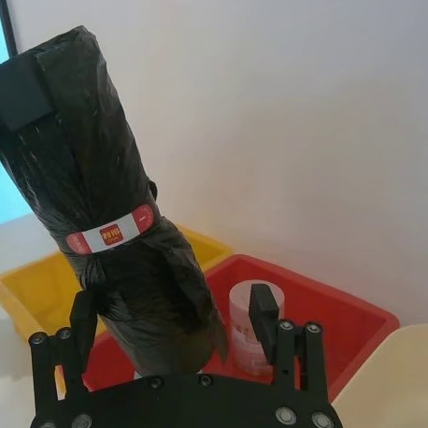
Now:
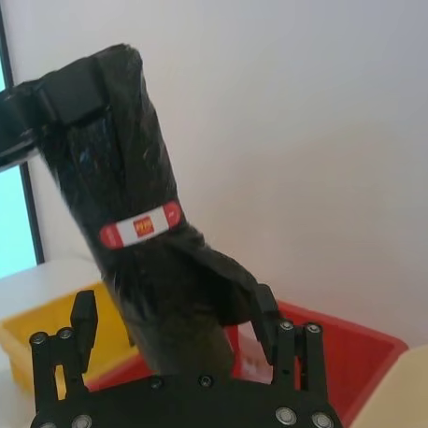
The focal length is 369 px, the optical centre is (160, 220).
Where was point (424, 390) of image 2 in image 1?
[411, 365]
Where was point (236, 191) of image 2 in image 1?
[241, 144]
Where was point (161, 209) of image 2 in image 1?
[130, 216]
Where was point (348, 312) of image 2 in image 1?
[346, 277]
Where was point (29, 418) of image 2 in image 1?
[28, 368]
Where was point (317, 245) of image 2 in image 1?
[321, 207]
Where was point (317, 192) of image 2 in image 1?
[326, 151]
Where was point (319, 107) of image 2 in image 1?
[337, 55]
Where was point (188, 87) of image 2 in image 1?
[193, 24]
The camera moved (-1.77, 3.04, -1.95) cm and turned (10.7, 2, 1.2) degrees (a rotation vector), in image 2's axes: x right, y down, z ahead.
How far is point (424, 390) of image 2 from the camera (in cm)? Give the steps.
Same point in image 1: (411, 365)
Lens distortion: small
With the camera's turn undone = (411, 365) rotated by (-10.7, -2, -1.2) degrees = (419, 441)
Parallax in y = 441 - 390 = 51 px
Pixels from centre = 441 - 220 = 221 px
Depth = (focal length * move down - pixels from centre * move ahead) / parallax = (369 * 3.04 - 221 * (-1.95)) / 51 = (1121.76 - (-430.95)) / 51 = 1552.71 / 51 = 30.4 cm
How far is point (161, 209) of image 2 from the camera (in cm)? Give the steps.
Same point in image 1: (130, 216)
Lens distortion: small
With the camera's turn undone = (130, 216) rotated by (-10.7, -2, -1.2) degrees = (117, 286)
Parallax in y = 286 - 209 = 77 px
Pixels from centre = 286 - 220 = 66 px
Depth = (focal length * move down - pixels from centre * move ahead) / parallax = (369 * 3.04 - 66 * (-1.95)) / 77 = (1121.76 - (-128.7)) / 77 = 1250.46 / 77 = 16.2 cm
